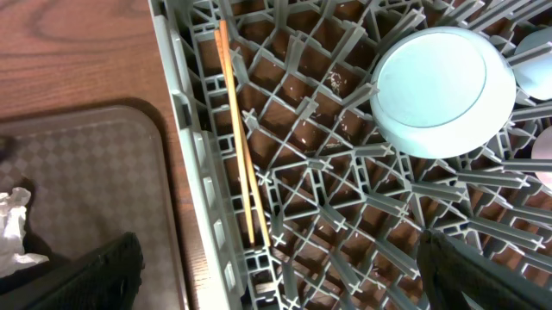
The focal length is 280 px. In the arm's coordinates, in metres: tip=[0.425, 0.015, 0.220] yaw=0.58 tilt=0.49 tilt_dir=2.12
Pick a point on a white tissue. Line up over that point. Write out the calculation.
White tissue: at (15, 261)
Spot straight below the gripper: (271, 197)
Offset right in the picture ≈ -0.276 m
Offset up in the picture ≈ -0.071 m
Picture right, in the arm's axes = (cos(yaw), sin(yaw)) = (cos(0.58), sin(0.58)) = (0.836, 0.548)
Picture up, in the arm's axes = (-sin(yaw), cos(yaw)) = (-0.548, 0.836)
Move = offset right × picture right + offset up × picture up = -0.276 × (0.836, 0.548) + (-0.071) × (-0.548, 0.836) = (-0.192, -0.211) m
New position = tip + move = (0.425, 0.015) + (-0.192, -0.211) = (0.233, -0.196) m
Length of the move = √((-0.192)² + (-0.211)²) = 0.285 m
Already lined up (within 0.02 m)? 0.285 ≥ 0.02, so no
